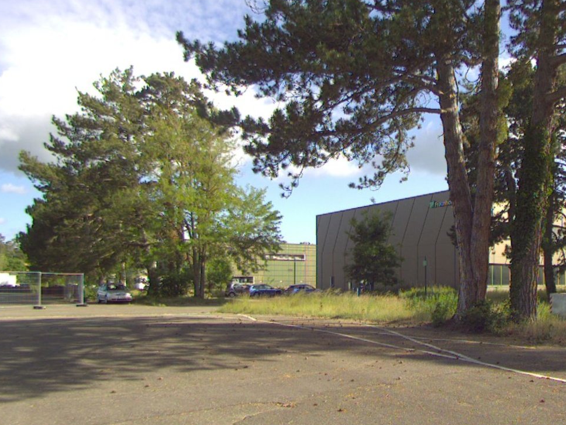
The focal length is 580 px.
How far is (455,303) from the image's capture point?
1538 cm

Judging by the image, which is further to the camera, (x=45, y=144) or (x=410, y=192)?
(x=410, y=192)

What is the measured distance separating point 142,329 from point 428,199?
4750cm

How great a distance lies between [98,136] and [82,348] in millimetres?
39560

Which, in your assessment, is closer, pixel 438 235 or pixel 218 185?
pixel 218 185

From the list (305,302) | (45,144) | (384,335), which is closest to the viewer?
(384,335)

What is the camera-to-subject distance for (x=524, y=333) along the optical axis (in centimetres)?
1268

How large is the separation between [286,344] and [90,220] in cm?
4091

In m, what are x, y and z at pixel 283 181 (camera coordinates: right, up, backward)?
(0.03, 0.64, -12.93)

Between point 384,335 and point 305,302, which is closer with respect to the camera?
point 384,335

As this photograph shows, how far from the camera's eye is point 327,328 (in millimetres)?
13946

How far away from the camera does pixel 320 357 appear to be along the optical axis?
384 inches

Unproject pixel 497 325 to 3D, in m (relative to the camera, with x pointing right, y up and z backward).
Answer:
(5.26, -2.64, -13.52)

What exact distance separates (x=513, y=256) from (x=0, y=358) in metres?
12.0

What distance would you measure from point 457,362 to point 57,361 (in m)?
6.41

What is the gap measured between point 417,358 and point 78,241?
38.9 meters

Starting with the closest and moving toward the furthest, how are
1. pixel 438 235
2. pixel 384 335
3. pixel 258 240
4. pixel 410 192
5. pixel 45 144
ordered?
pixel 384 335
pixel 258 240
pixel 45 144
pixel 438 235
pixel 410 192

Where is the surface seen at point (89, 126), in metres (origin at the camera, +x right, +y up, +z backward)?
(-15.03, 6.42, -47.84)

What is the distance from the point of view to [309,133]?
40.9 ft

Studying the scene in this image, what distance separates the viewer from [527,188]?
48.6 feet

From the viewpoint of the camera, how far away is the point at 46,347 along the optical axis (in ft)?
34.8

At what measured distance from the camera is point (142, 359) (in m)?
9.37

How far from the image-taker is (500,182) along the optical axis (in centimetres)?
3891
